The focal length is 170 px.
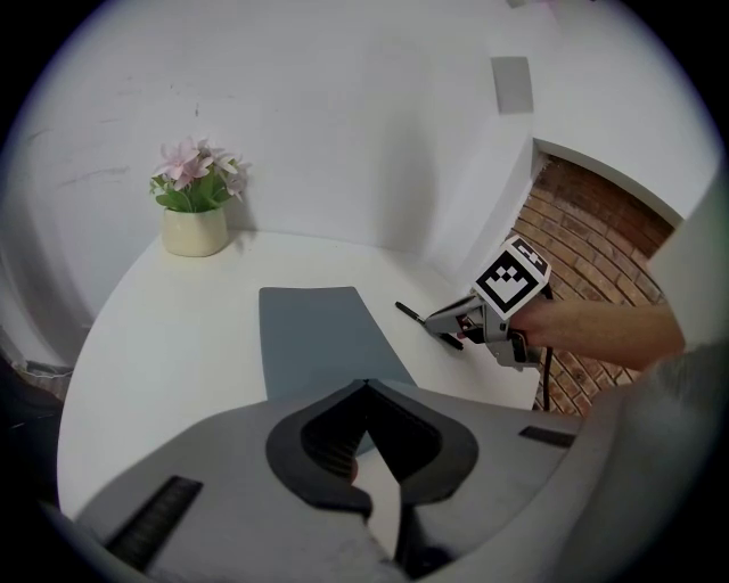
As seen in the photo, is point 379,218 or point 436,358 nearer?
point 436,358

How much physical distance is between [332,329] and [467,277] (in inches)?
29.03

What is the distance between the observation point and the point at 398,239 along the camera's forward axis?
0.61 meters

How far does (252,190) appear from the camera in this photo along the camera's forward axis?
0.32 metres

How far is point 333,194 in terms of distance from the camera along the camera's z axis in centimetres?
41.6

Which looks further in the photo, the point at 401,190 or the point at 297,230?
the point at 401,190

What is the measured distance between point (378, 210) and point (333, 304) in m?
0.38

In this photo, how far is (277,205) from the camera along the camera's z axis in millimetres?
369

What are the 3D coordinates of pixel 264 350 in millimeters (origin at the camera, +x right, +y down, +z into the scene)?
(-104, 63, 159)

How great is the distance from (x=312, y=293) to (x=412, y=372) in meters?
0.18

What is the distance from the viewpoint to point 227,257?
259 mm

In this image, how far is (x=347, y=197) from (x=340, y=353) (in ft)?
1.35

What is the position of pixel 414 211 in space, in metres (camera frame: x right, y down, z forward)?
(0.174, -0.281, 0.566)

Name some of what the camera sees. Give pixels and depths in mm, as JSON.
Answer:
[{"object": "notebook", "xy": [324, 339], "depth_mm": 198}]

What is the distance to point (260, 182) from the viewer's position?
0.32 meters

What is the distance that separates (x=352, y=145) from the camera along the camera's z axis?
355 mm

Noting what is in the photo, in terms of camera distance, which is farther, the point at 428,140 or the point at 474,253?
the point at 474,253

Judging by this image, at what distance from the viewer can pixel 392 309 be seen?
1.041 ft
